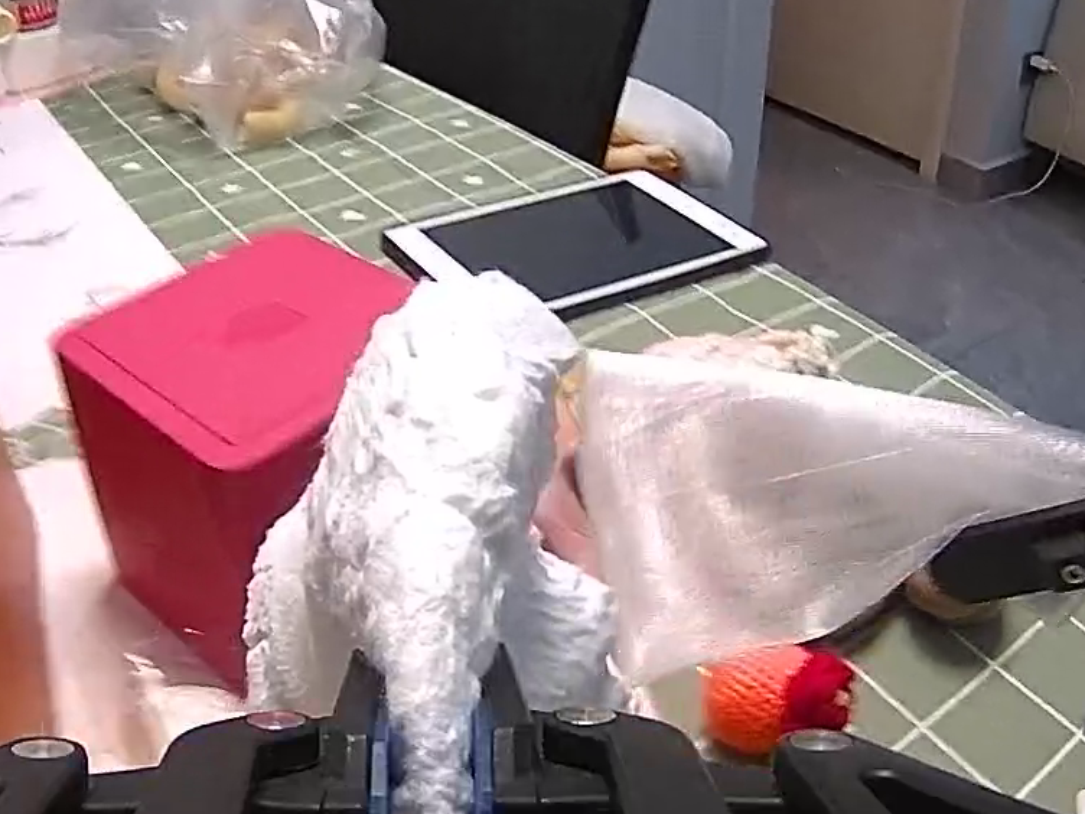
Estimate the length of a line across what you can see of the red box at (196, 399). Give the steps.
True size ≈ 14.9 cm
Opposite edges: (121, 577), (267, 234)
Apparent size = √((267 − 121)² + (577 − 234)²) = 373 px
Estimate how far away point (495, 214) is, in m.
0.69
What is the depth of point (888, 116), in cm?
260.2
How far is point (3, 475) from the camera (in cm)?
40.3
